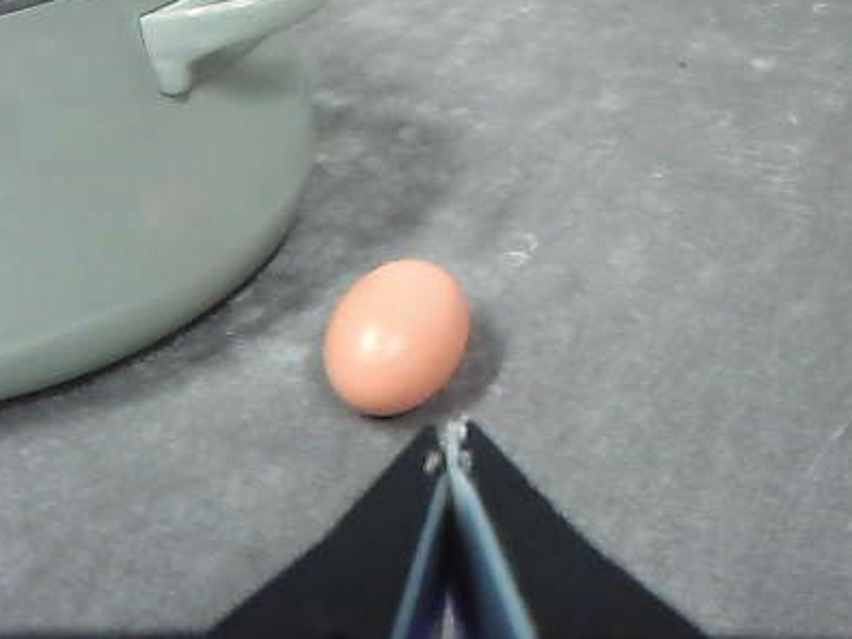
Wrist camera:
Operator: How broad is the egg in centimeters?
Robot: 5.3 centimetres
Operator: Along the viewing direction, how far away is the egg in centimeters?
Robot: 29.2 centimetres
